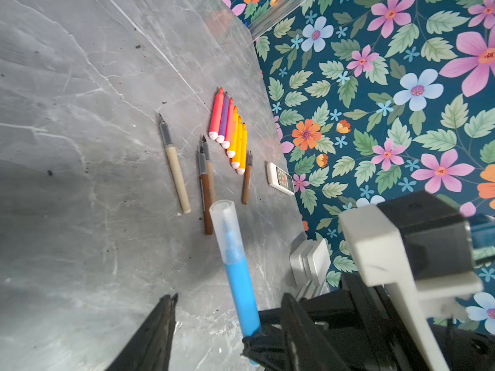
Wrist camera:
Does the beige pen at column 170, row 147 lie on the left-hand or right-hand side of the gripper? Left.
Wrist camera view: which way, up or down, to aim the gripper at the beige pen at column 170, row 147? Up.
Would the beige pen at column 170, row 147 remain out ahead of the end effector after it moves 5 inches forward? Yes.
